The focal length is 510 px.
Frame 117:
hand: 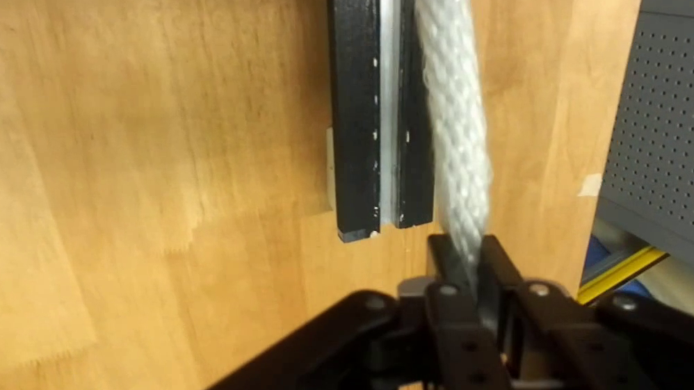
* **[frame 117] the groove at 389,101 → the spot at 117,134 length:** 16.6 cm
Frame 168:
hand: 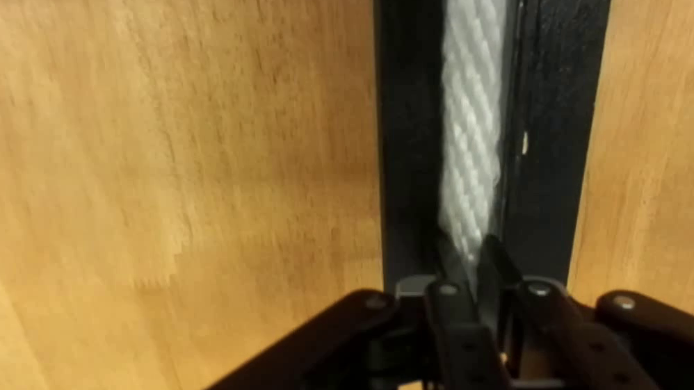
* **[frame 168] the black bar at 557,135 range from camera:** 15.7 cm
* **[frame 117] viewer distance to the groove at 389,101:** 30.7 cm
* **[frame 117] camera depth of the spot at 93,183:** 32.6 cm
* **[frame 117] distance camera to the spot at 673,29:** 92.5 cm
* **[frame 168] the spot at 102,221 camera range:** 22.7 cm
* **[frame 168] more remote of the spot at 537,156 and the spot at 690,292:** the spot at 690,292
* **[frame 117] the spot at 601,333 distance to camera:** 9.8 cm
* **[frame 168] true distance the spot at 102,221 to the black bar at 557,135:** 18.8 cm
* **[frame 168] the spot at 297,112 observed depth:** 21.2 cm
